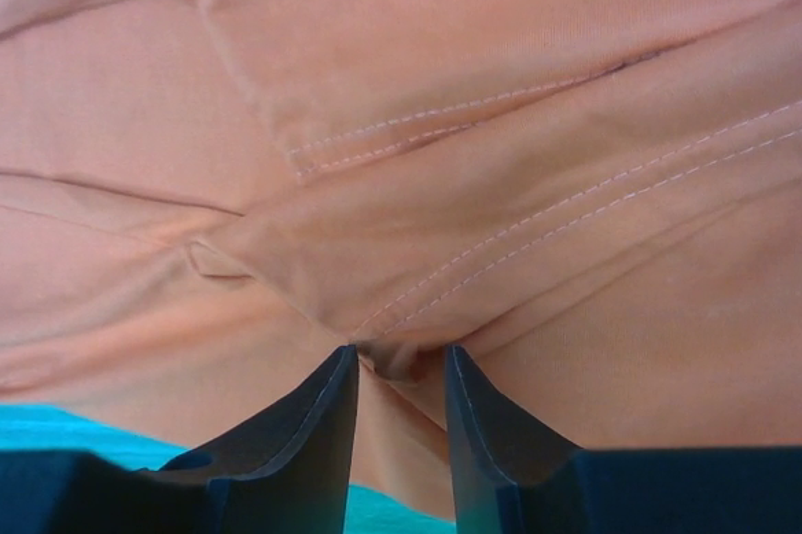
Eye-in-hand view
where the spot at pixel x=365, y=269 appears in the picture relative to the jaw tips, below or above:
above
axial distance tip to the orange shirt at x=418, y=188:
3.4 centimetres
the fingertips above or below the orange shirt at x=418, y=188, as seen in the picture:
below
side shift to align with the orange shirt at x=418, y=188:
right 0.5 centimetres
